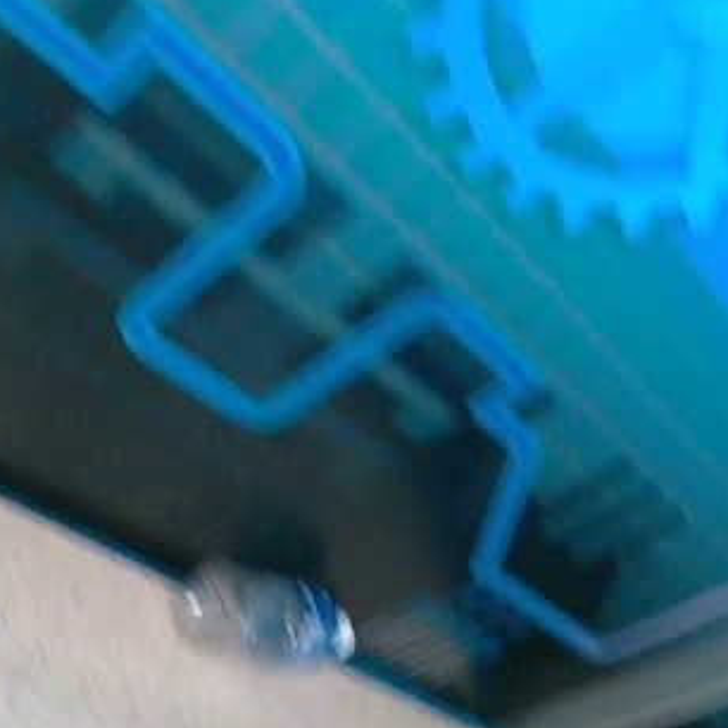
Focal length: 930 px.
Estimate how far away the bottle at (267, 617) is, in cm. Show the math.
True size: about 6.2 cm
Endpoints: (257, 659), (277, 576)
Apparent size = sqrt((277 - 257)^2 + (659 - 576)^2) = 85 px
Depth = focal length * true size / apparent size = 930 * 6.2 / 85 = 67.8 cm
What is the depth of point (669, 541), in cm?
73.1
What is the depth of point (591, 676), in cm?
89.4
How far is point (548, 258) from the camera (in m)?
0.51
